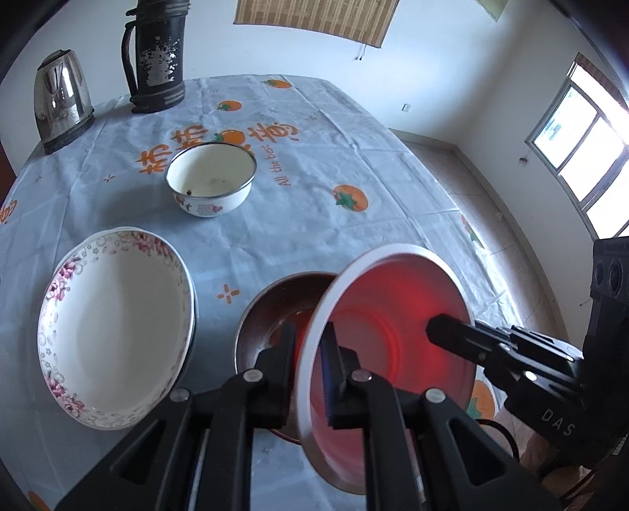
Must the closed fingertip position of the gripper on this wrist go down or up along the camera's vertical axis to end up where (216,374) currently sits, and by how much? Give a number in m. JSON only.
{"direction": "down", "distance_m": 0.056}

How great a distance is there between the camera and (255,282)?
23.4 centimetres

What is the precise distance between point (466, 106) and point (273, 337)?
3.428 meters

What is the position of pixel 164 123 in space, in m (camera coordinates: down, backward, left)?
(-0.281, -0.340, 0.274)

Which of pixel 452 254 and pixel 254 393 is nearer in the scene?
pixel 254 393

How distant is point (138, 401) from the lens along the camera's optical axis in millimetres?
126

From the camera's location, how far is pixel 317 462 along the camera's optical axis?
0.065 metres

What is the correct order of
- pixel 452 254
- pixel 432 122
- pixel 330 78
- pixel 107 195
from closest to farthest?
pixel 107 195 < pixel 452 254 < pixel 330 78 < pixel 432 122

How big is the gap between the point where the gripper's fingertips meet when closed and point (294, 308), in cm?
5.8

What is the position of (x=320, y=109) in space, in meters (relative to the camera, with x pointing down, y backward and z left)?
(-0.377, -0.477, -0.032)

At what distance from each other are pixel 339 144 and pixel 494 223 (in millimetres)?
2651

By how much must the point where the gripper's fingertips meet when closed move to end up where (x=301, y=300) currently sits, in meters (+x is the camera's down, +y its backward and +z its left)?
(-0.010, -0.057, 0.004)

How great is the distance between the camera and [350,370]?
3.19 inches

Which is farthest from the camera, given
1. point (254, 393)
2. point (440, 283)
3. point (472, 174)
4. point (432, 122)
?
point (472, 174)

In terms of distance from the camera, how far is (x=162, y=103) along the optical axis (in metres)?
0.353

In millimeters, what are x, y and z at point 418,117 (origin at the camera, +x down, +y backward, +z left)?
(-1703, -2096, -1248)

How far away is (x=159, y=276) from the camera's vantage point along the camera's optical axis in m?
0.186

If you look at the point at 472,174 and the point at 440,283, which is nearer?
the point at 440,283

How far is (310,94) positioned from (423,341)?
2.127 feet

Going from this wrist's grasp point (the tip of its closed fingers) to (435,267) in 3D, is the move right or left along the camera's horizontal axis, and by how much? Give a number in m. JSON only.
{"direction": "right", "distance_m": 0.067}

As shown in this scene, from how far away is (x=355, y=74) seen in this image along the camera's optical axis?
4.972 feet

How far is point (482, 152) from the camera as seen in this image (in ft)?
7.464

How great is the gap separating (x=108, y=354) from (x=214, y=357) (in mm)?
108

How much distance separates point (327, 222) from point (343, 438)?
0.798 ft

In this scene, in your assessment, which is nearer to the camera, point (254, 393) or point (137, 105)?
point (254, 393)

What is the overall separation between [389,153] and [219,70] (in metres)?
1.590

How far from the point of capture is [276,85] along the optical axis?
0.523 m
